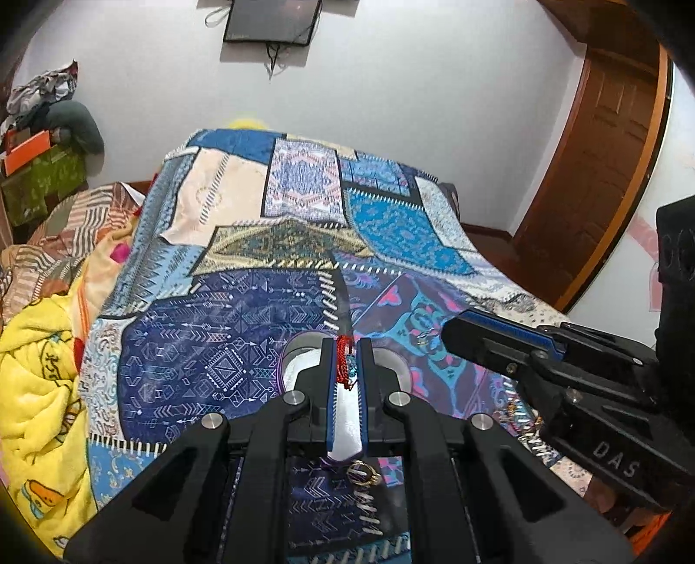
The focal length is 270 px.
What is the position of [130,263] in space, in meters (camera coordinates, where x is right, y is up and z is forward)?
(-0.295, 0.023, 0.271)

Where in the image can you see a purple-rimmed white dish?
(300, 367)

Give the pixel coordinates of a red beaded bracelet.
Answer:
(343, 360)

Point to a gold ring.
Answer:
[363, 471]

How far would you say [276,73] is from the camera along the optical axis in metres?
0.94

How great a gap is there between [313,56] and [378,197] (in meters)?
0.93

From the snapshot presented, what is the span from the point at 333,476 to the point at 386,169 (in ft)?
2.31

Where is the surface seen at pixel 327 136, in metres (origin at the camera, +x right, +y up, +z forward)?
(-0.108, 0.740, 1.234)

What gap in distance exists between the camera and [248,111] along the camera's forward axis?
103.6 cm

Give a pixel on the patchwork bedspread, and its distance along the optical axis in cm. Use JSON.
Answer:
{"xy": [209, 356], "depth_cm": 18.2}

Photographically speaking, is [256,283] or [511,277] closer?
[256,283]

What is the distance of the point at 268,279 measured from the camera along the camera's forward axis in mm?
247

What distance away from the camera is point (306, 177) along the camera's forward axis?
57.1 centimetres

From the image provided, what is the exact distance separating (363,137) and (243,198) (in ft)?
3.44

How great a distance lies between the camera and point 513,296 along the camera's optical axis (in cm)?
38.9

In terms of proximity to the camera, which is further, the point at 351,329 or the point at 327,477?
the point at 351,329

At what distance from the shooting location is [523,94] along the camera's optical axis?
1.16 metres

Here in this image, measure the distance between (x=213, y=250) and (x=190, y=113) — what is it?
1146 mm

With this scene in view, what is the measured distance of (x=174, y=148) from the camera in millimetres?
1030

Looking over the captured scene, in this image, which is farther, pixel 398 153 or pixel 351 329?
pixel 398 153

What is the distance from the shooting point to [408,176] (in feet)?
2.31
